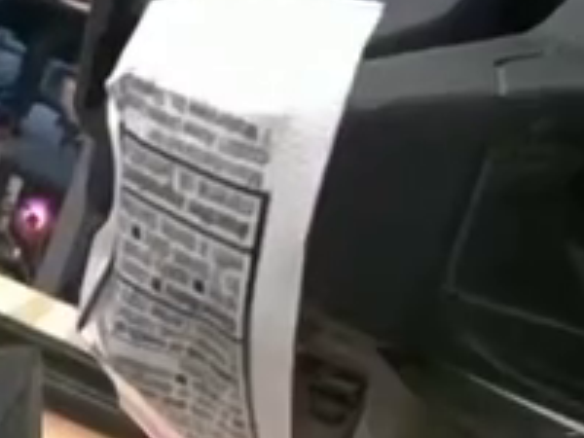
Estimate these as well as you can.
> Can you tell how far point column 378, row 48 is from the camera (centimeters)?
11.1 centimeters
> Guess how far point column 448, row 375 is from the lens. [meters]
0.101 meters
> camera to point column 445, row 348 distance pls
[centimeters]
10.8 centimeters
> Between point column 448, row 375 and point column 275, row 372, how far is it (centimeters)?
2.4 centimeters
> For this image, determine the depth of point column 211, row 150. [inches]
3.0 inches
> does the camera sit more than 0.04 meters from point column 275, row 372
Yes
